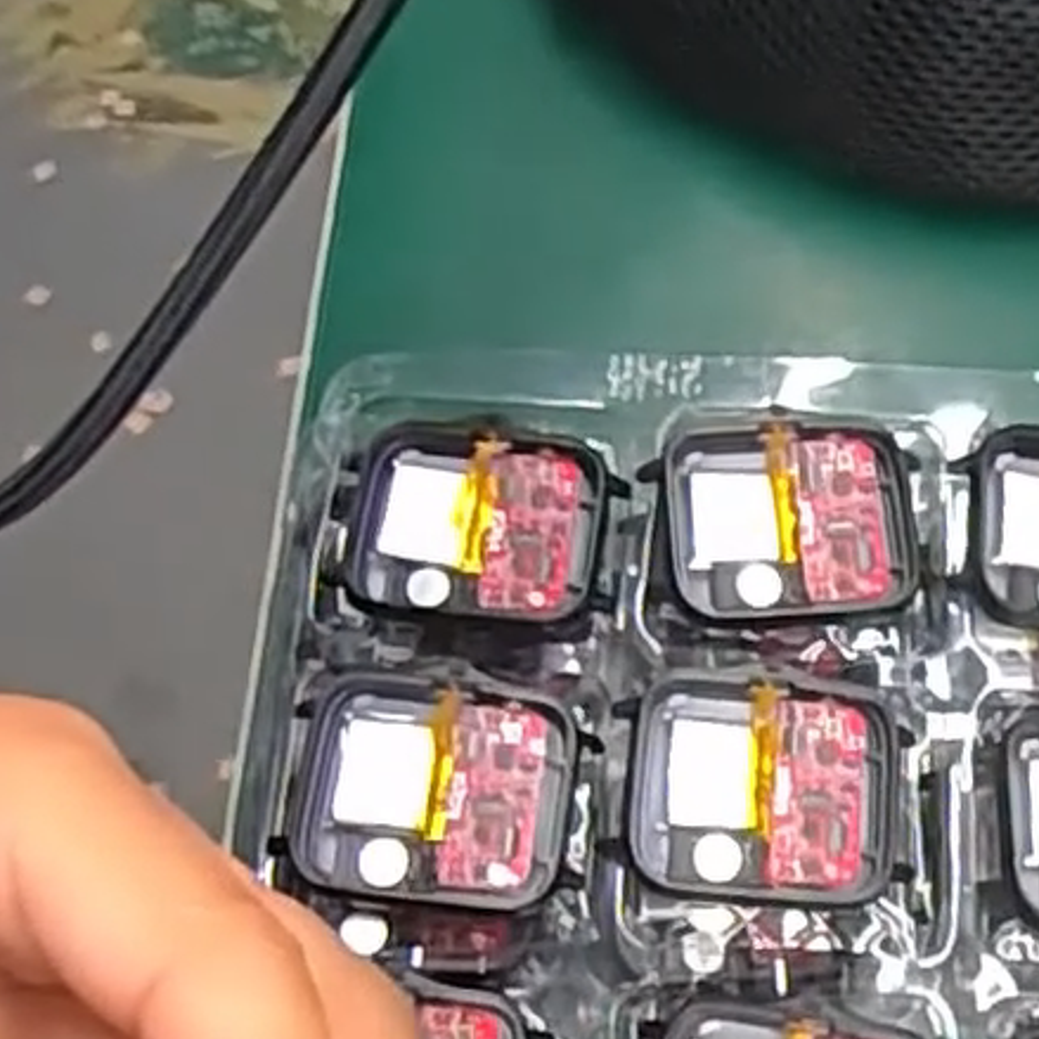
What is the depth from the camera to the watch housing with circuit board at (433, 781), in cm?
23.8
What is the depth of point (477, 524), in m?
0.252
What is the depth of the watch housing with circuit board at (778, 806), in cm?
23.7
